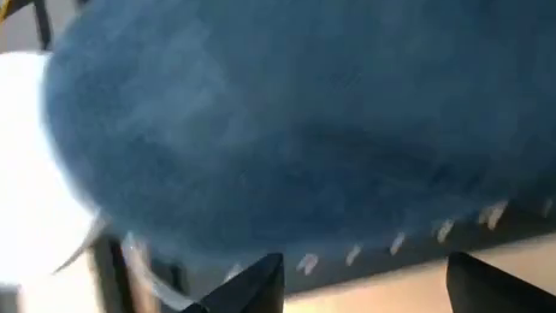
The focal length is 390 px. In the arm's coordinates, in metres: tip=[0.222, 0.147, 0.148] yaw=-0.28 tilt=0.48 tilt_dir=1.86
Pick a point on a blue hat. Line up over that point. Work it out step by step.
Blue hat: at (349, 120)
Spot straight below the gripper: (378, 256)
Error right in the image ≈ -0.007 m
Error up in the image ≈ 0.046 m
Image right, in the arm's axes = (cos(yaw), sin(yaw)) = (cos(-0.28), sin(-0.28)) = (0.961, -0.276)
Image up, in the arm's axes = (-sin(yaw), cos(yaw)) = (0.276, 0.961)
Move = error right × image right + error up × image up = -0.007 × (0.961, -0.276) + 0.046 × (0.276, 0.961) = (0.006, 0.046) m
New position = tip + move = (0.222, 0.147) + (0.006, 0.046) = (0.228, 0.193) m
Distance to move = √(0.006² + 0.046²) = 0.046 m
Lined up before the move (within 0.02 m)? 0.046 ≥ 0.02, so no
